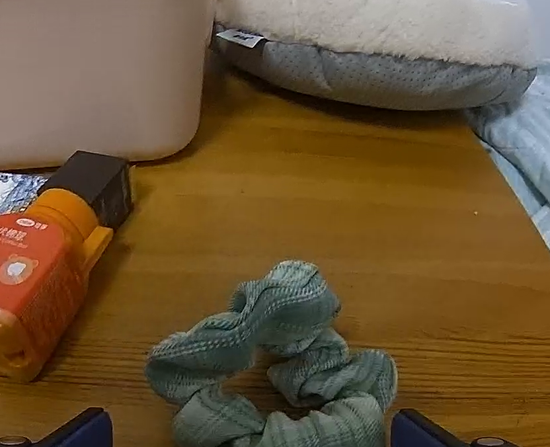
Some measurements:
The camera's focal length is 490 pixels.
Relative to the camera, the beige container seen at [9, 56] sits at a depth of 8.5 inches.
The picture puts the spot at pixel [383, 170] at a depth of 12.4 inches.
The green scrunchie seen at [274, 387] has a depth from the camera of 7.2 inches.
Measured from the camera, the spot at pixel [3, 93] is 9.0 inches away.
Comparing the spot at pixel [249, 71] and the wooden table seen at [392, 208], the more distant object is the spot at pixel [249, 71].
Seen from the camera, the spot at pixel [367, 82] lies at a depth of 12.3 inches.
